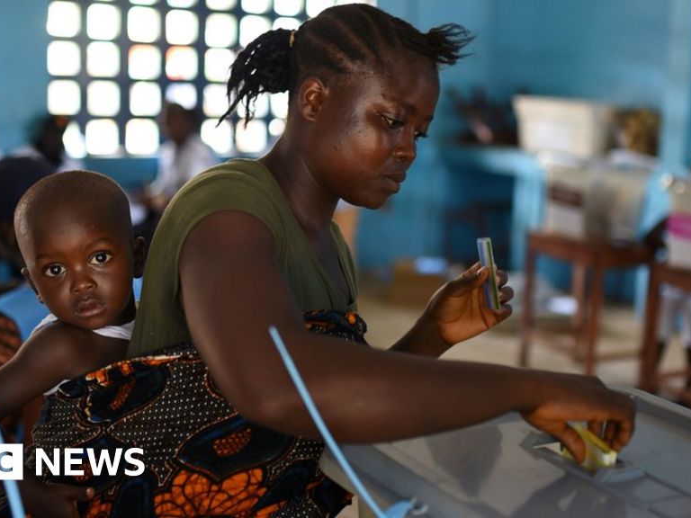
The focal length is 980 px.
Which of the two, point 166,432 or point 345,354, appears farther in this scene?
point 166,432

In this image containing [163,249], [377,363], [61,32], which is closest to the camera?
[377,363]

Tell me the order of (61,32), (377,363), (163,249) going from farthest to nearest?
(61,32) > (163,249) > (377,363)

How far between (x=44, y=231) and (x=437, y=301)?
54cm

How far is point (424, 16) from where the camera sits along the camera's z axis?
716 centimetres

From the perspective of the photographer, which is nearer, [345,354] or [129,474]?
[345,354]

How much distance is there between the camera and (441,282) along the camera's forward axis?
653cm

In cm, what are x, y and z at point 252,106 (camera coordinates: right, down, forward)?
(-13, -21, 138)

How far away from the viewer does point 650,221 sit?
6129mm

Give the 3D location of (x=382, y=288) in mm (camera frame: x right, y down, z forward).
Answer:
(260, 203, 6846)

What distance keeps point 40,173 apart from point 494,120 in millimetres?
5291

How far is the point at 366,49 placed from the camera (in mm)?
1128

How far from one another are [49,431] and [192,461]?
0.67ft

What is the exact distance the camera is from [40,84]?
20.2 feet

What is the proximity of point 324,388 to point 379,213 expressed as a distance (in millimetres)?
6466

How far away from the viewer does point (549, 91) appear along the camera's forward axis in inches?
280

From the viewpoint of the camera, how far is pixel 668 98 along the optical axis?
5793 mm

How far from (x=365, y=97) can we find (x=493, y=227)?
257 inches

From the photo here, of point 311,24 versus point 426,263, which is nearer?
point 311,24

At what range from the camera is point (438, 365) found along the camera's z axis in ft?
2.85

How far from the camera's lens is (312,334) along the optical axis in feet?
2.85

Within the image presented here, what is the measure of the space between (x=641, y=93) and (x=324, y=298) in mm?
5644

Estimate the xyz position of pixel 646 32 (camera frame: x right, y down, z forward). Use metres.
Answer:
(1.92, -1.44, 6.29)
